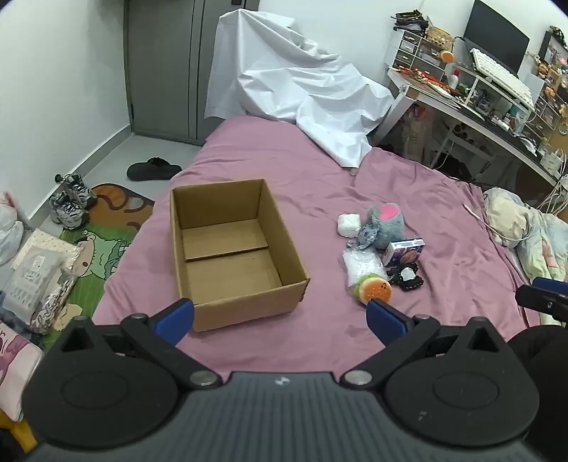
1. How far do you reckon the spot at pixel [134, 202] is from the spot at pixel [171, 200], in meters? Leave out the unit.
0.881
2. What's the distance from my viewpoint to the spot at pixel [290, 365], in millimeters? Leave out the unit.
334
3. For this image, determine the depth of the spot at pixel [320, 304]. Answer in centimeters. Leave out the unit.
39.6
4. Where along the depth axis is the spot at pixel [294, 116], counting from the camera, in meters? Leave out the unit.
0.750
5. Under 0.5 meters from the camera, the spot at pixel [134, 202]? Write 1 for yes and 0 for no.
0
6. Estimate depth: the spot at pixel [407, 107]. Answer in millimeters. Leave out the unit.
691
